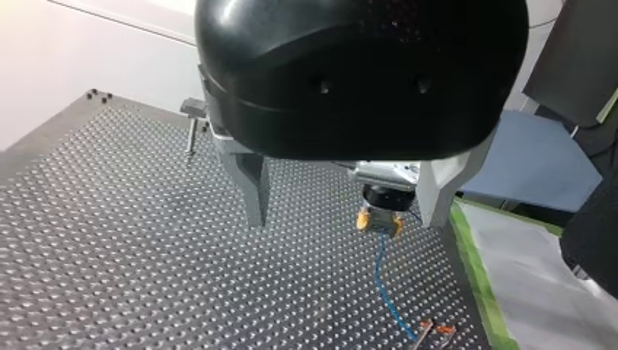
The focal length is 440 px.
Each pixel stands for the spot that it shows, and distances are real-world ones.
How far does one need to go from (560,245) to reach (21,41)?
5.394 feet

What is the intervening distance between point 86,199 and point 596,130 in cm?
139.6

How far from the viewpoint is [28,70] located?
1429 millimetres

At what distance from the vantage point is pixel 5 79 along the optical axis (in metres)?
1.457

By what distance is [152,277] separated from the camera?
572 mm

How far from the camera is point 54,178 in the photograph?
2.221ft

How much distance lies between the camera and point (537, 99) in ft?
5.115

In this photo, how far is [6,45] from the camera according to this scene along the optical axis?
1.392 metres

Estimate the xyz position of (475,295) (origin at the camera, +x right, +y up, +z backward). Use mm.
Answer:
(274, -180, -753)

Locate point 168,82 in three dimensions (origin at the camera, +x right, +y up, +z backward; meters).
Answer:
(-0.463, 0.338, -1.411)

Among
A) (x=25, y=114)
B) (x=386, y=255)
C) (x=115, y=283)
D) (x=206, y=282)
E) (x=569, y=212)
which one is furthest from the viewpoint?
(x=25, y=114)

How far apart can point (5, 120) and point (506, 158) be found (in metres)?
1.643

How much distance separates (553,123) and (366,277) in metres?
1.119

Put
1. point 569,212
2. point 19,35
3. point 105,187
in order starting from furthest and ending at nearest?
1. point 19,35
2. point 569,212
3. point 105,187

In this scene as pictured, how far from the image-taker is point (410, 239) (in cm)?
83.7

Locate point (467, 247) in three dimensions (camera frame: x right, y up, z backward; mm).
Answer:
(302, -115, -876)

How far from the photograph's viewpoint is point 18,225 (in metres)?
0.578

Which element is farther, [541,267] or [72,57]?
[72,57]

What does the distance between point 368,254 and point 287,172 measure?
25.8 centimetres

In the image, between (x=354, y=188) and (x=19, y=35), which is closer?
(x=354, y=188)

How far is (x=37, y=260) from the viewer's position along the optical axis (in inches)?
21.32

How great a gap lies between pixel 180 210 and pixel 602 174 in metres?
1.207

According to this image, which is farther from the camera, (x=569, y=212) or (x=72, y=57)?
(x=72, y=57)
